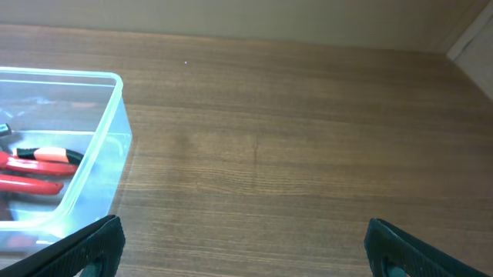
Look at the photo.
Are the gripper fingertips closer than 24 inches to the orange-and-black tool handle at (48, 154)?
Yes.
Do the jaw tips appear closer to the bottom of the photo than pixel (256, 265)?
No.
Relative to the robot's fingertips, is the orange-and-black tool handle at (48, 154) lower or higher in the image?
Higher.
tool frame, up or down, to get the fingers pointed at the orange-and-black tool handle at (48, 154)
down
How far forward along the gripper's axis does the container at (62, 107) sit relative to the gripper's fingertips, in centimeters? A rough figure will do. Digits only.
24
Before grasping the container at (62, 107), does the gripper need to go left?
Yes.
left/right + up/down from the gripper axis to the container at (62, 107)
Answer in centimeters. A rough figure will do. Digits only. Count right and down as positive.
[-24, 3]
